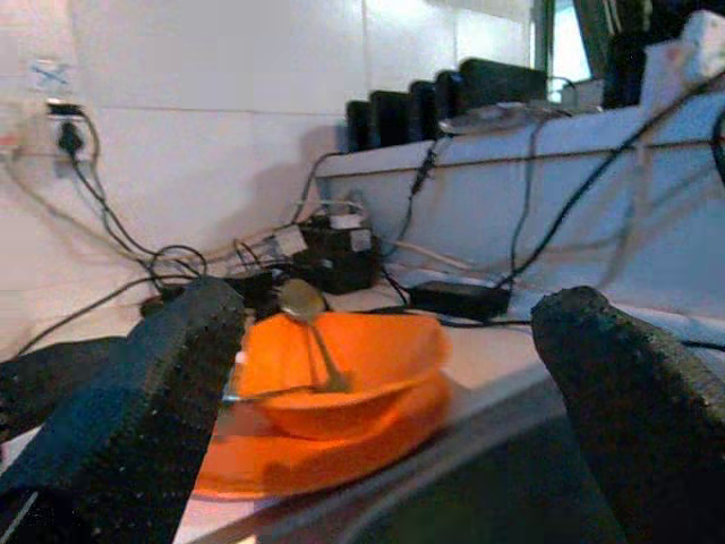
Along the camera's viewing axis, the spot at pixel <69, 137> is 65.3cm out.
Relative to the camera, the spot at pixel <39, 124> sits at a depth of 66.4cm.
Comparing the spot at pixel <586, 271> and the spot at pixel <701, 84>, the more distant object is the spot at pixel <586, 271>.
In this image, the depth of the spot at pixel <370, 177> is roughly 81.6cm.
